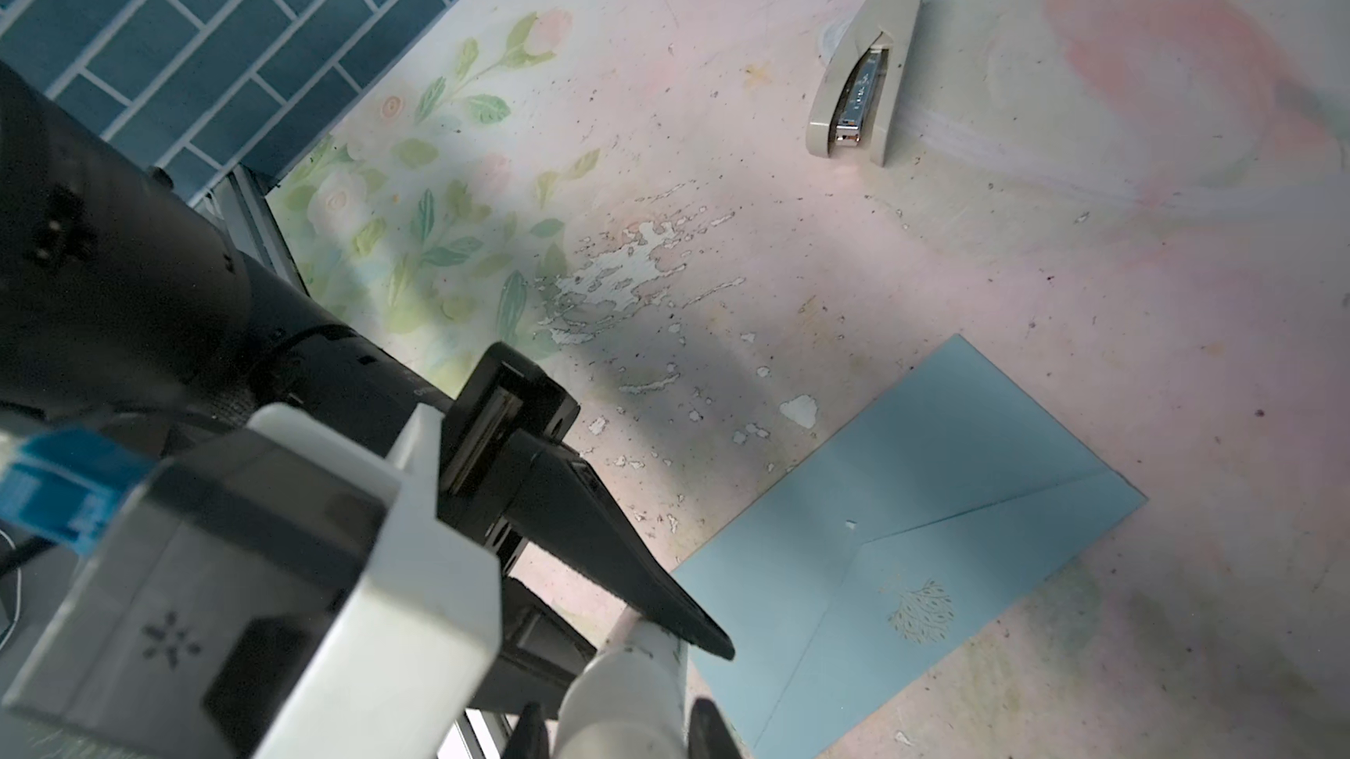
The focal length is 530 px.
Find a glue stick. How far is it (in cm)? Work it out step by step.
Position in the image: (620, 757)
Opposite edges: (554, 741), (687, 741)
Size in pixels = 687 − 554 = 133 px
Real size ≈ 2.0 cm
Depth = focal length × real size ÷ size in pixels = 530 × 2.0 ÷ 133 = 8.0 cm
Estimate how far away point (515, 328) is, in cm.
39.0
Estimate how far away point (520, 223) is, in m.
0.41
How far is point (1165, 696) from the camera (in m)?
0.23
